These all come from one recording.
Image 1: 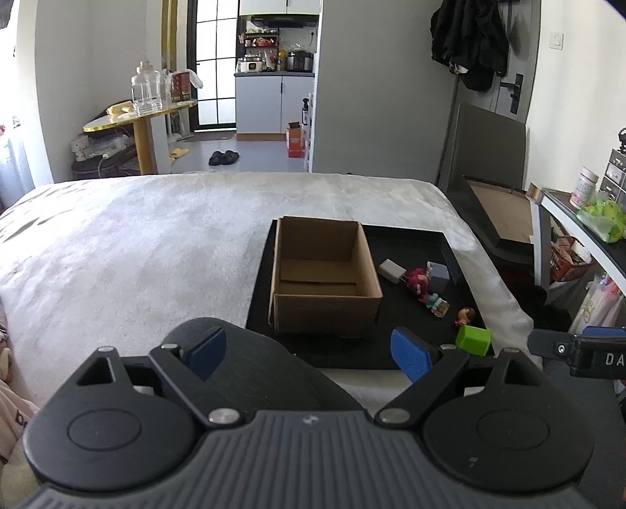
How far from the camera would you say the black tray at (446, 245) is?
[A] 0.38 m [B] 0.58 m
B
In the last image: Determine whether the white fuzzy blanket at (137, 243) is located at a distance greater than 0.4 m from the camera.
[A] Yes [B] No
A
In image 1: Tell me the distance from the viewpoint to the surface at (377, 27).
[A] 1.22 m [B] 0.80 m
A
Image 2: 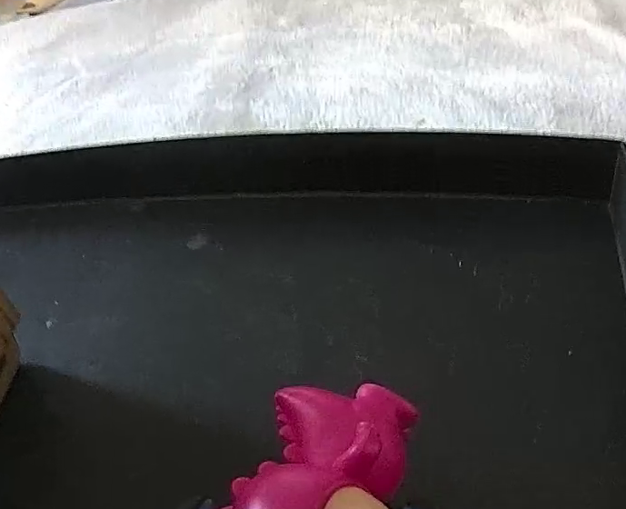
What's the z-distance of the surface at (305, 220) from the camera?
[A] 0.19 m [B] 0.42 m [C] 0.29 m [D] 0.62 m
C
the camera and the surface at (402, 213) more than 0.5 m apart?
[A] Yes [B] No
B
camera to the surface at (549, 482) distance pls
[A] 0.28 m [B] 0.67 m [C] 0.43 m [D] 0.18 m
D
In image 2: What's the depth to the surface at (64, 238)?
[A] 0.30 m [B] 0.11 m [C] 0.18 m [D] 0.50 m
A
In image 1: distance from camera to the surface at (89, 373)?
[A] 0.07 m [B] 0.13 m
A
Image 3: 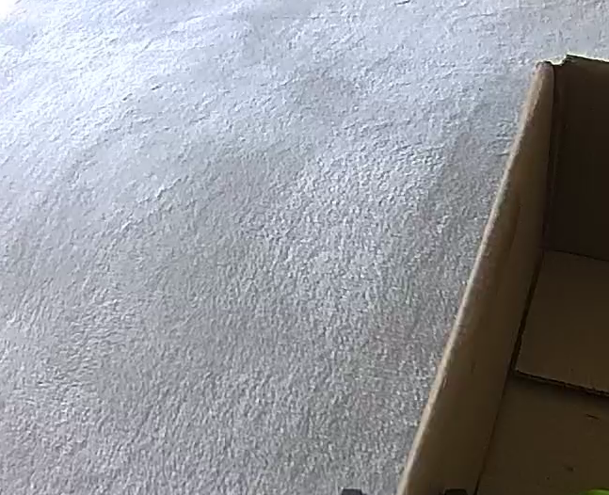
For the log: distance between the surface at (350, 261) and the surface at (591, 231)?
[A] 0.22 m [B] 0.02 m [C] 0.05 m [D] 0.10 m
D
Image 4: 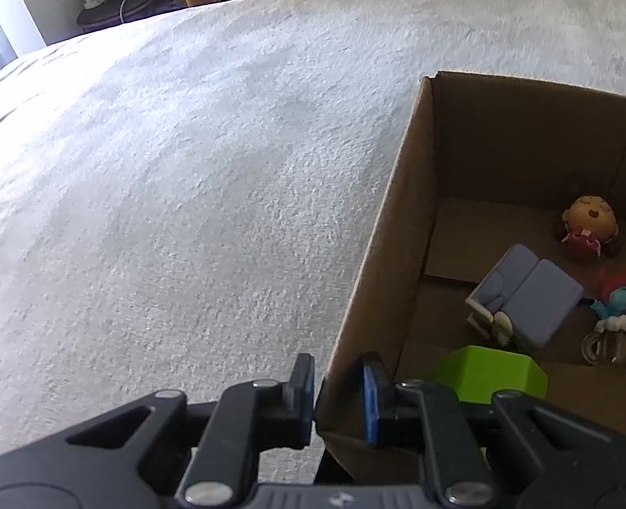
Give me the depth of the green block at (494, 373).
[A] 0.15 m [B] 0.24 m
A
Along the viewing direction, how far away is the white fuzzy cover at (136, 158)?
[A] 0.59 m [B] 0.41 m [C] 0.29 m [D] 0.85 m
B
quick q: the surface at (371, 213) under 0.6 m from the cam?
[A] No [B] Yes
B
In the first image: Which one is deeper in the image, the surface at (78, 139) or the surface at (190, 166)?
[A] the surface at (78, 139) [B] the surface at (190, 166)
B
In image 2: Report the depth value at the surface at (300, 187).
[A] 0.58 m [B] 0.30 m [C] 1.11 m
B
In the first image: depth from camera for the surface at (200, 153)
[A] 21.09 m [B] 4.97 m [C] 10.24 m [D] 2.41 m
D
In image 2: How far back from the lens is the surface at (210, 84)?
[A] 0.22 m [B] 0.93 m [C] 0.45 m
C
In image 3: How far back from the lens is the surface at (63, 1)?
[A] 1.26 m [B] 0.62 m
B
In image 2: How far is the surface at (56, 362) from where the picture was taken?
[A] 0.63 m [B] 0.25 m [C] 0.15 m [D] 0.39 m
B
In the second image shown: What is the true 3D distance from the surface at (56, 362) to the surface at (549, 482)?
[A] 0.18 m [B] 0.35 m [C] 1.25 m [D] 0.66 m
A
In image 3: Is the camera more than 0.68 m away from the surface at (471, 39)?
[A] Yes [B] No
B
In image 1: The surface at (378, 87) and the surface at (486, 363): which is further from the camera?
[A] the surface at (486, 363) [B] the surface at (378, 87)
B
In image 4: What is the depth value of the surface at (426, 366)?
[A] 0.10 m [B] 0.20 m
B
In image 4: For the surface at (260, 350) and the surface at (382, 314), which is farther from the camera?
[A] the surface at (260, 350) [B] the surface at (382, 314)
A
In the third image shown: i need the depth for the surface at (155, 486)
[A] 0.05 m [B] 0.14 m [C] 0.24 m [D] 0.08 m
C
